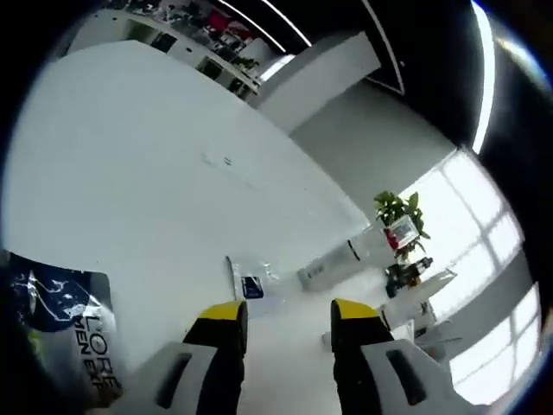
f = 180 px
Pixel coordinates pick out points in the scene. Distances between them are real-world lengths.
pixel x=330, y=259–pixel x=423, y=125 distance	302 cm
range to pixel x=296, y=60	203 cm
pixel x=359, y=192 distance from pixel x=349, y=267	241 cm
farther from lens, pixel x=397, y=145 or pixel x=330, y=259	pixel x=397, y=145
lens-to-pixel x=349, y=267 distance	26 cm
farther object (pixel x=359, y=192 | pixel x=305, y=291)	pixel x=359, y=192
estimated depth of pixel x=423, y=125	193 cm
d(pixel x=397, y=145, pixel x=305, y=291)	279 cm
